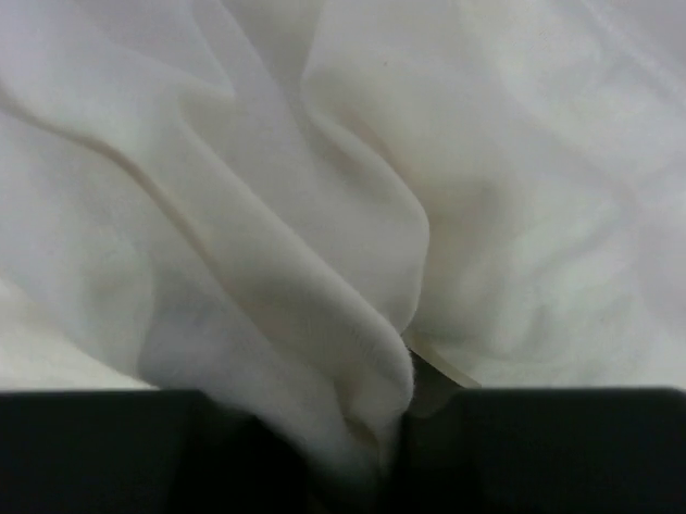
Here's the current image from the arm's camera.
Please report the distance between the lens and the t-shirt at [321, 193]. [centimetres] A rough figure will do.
approximately 12 centimetres
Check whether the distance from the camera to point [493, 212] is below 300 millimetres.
yes
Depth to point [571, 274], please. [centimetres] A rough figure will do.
approximately 14 centimetres
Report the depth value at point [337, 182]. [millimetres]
approximately 127 millimetres
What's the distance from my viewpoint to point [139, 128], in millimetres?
approximately 104 millimetres
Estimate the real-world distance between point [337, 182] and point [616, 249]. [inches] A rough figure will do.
approximately 4 inches
